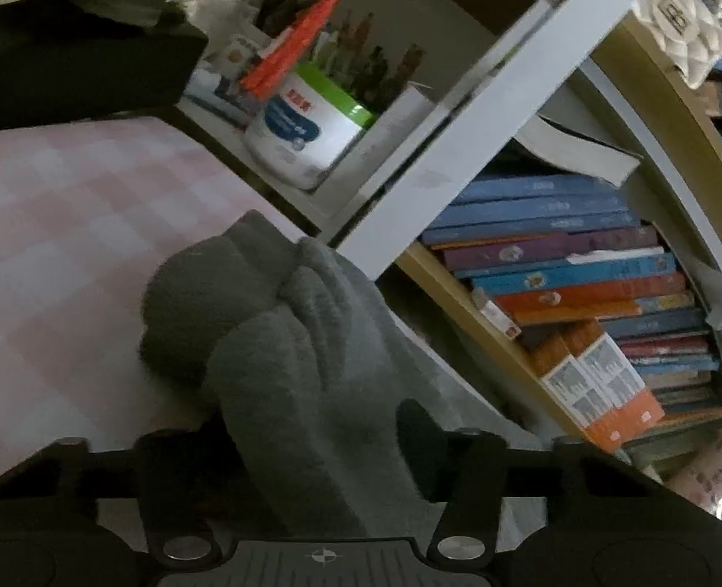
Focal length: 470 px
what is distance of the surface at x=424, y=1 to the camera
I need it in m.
It's about 0.54 meters away.
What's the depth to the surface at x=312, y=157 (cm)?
40 centimeters or so.
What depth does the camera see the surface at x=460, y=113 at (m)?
Depth: 0.32 meters.
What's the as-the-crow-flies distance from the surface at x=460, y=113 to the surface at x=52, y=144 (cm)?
roughly 27 centimeters
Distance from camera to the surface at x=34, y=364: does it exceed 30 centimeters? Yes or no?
No.
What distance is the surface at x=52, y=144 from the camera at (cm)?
Approximately 20 centimeters.
